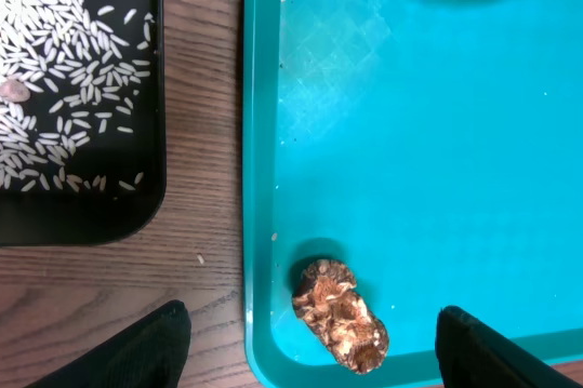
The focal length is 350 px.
The black tray at column 38, row 217 doesn't move. Which way, right or left, does the teal tray at column 451, row 118 need to travel in the image to reach it?
Options: right | left

left

The teal tray at column 451, row 118 stays where it is. Does the black tray at column 38, row 217 need to move up or down in the image to get there?
Options: up | down

up

